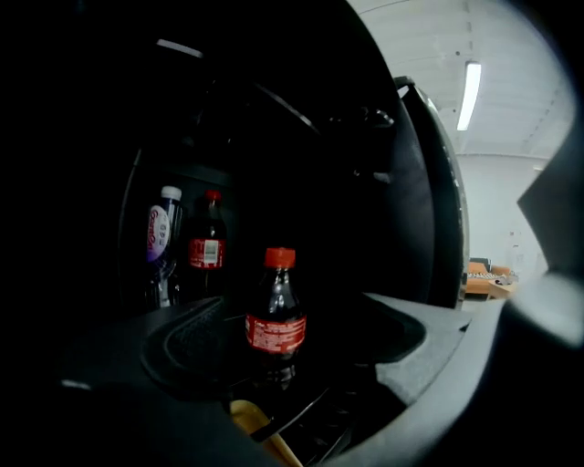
* **closest between the spot at pixel (x=201, y=170) and the spot at pixel (x=402, y=224):** the spot at pixel (x=402, y=224)
* **camera range to the spot at pixel (x=395, y=150):** 14.7 cm
* **depth reading for the spot at pixel (x=188, y=200):** 21.6 cm
* **deeper of the spot at pixel (x=189, y=171) and the spot at pixel (x=410, y=159):** the spot at pixel (x=189, y=171)
* **the spot at pixel (x=402, y=224)–the spot at pixel (x=174, y=220) distance:** 31.2 cm
